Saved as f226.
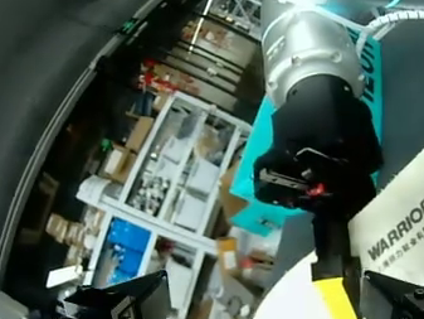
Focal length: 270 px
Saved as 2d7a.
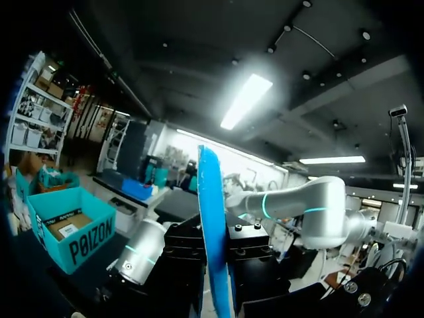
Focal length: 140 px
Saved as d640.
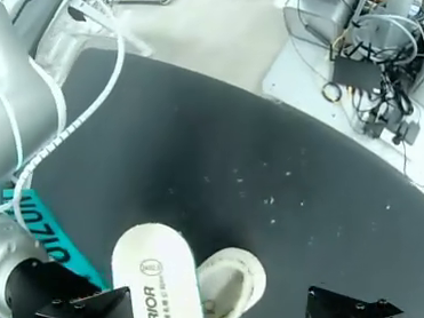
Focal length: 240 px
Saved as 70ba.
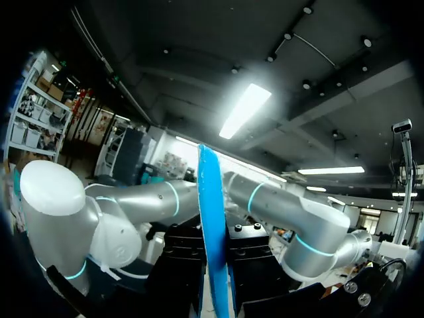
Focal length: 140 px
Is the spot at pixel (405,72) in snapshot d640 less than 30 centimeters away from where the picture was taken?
no
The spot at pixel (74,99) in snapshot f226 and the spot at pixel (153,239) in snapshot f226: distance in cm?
approximately 187 centimeters
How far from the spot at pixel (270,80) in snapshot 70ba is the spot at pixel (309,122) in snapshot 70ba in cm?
approximately 126 centimeters
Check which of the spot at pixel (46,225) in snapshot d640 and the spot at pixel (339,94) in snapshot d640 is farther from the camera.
the spot at pixel (339,94) in snapshot d640
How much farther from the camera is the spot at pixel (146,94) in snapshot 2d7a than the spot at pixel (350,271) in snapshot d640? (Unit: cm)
330 centimeters
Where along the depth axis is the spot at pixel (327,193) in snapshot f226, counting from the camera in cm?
approximately 16 centimeters
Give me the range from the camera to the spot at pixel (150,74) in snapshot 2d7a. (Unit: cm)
approximately 277 centimeters
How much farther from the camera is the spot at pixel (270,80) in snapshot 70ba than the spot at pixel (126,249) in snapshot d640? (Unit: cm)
168 centimeters
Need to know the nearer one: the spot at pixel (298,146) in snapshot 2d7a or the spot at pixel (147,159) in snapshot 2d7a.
the spot at pixel (147,159) in snapshot 2d7a
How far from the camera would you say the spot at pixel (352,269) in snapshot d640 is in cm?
approximately 22 centimeters
